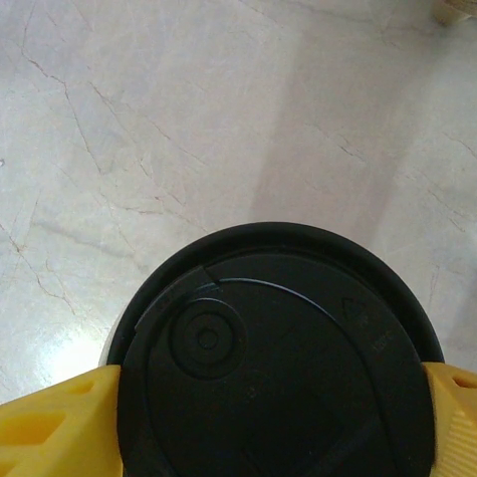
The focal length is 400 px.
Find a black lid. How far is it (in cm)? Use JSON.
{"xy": [269, 359], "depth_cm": 8.7}
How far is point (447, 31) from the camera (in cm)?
22.0
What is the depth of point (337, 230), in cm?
21.8
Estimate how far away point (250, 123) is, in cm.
22.6
